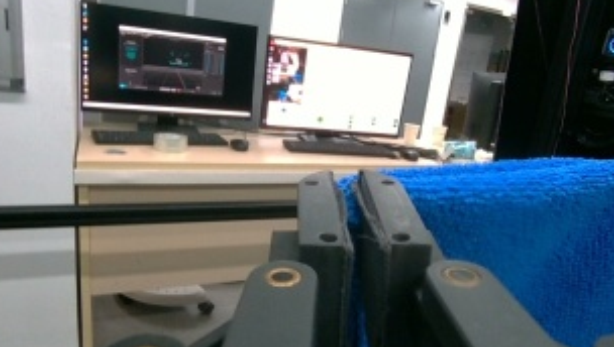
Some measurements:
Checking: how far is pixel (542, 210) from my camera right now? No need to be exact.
about 0.14 m
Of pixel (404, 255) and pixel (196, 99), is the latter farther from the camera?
yes
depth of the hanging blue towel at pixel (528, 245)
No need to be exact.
about 0.15 m
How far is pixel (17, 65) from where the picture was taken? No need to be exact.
about 1.00 m
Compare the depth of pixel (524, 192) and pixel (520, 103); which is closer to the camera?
pixel (524, 192)
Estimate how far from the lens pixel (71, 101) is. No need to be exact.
about 1.09 m
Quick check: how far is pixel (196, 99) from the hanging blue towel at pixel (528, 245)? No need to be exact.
about 1.59 m
